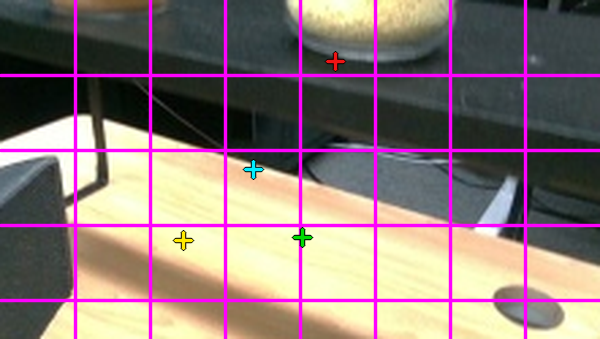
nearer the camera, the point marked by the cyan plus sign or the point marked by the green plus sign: The point marked by the green plus sign.
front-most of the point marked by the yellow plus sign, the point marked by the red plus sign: The point marked by the red plus sign.
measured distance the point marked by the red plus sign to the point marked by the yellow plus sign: 0.271 metres.
